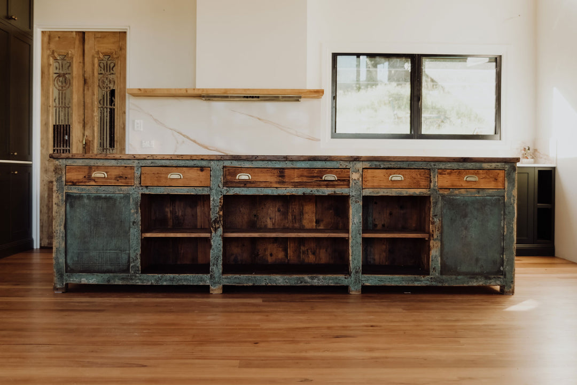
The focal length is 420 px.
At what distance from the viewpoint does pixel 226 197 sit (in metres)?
3.04

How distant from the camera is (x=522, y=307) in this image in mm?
2484

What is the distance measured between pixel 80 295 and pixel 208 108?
220cm

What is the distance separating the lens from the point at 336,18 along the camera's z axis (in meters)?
4.40

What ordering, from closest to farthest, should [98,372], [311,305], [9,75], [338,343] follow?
[98,372] → [338,343] → [311,305] → [9,75]

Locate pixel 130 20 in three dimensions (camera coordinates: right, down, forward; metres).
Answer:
(-1.65, -1.79, 4.38)

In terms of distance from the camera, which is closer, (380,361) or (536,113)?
(380,361)

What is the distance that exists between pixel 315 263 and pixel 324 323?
92 centimetres

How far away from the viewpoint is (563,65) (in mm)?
4074

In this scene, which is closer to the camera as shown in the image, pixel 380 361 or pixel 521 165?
pixel 380 361

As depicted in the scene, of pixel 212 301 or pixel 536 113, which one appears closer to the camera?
pixel 212 301

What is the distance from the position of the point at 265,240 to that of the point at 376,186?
2.98 ft

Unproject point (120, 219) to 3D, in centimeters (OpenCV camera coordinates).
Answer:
(-108, 17, 269)

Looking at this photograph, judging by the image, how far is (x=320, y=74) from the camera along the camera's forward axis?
4414mm

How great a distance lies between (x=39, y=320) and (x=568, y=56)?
4772mm

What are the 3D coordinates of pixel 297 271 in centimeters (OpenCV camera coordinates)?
(6, 53, 280)

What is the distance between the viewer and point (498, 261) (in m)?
2.73

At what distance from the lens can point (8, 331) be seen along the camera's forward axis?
1.99 m

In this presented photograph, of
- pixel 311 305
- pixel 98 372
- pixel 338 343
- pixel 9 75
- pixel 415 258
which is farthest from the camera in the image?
pixel 9 75

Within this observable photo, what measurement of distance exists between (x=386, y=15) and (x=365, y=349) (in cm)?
369

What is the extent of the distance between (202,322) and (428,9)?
3.94 m

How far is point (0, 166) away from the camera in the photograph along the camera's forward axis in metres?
3.91

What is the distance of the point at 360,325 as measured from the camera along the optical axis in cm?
213
